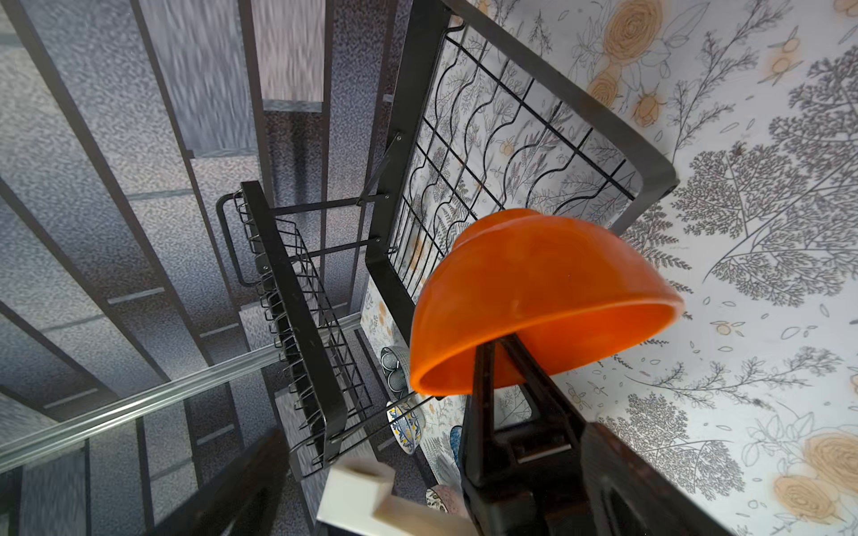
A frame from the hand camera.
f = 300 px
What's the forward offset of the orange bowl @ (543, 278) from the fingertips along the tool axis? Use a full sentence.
The approach-axis offset between the TCP and the orange bowl @ (543, 278) is 27mm.
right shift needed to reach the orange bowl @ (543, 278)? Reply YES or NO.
YES
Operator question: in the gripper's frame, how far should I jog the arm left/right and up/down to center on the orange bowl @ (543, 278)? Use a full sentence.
To line the gripper up with the orange bowl @ (543, 278) in its own frame, it should move 36mm right and 41mm up.
